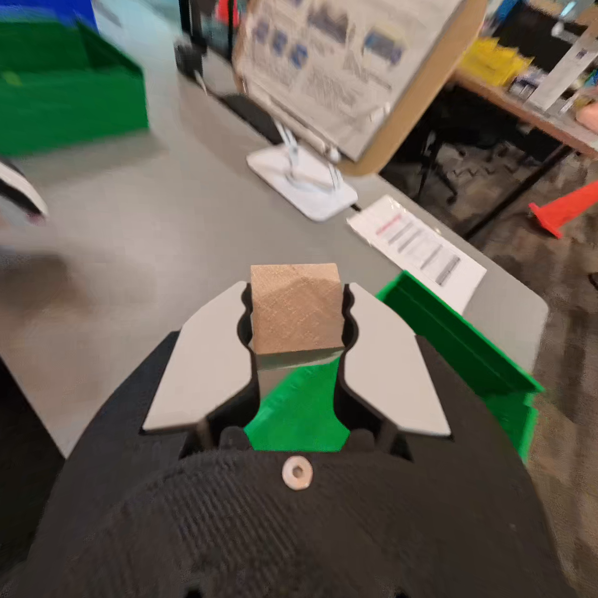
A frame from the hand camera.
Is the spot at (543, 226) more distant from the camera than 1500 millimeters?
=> yep
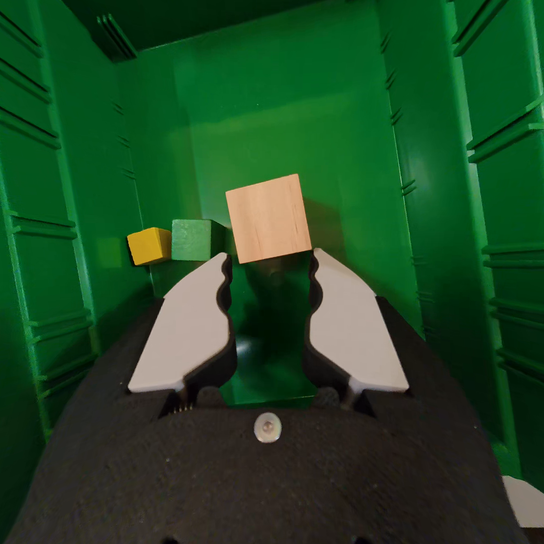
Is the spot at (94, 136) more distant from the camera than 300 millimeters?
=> nope
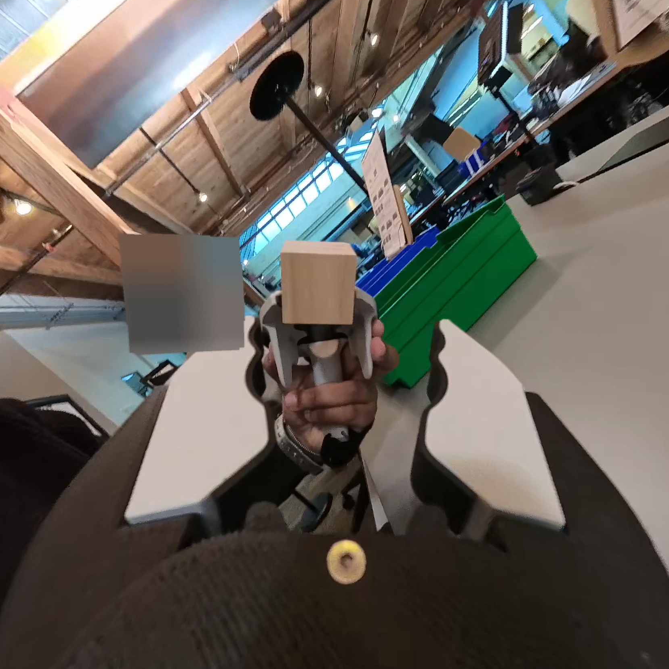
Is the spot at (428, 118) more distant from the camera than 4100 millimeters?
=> nope
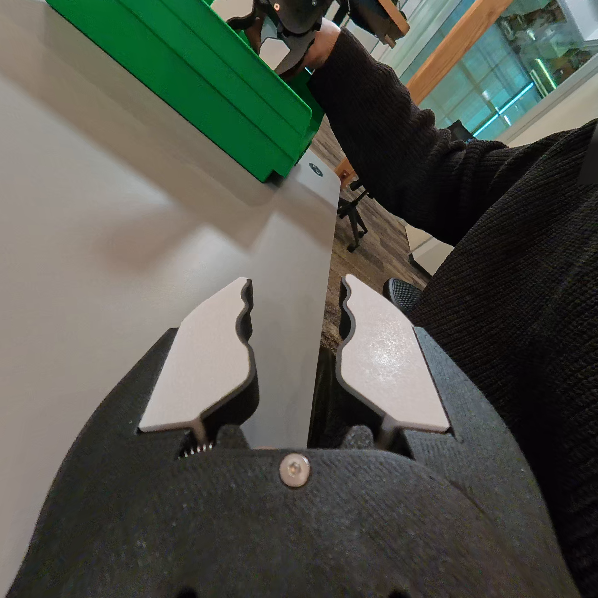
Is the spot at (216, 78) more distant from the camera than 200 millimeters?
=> yep
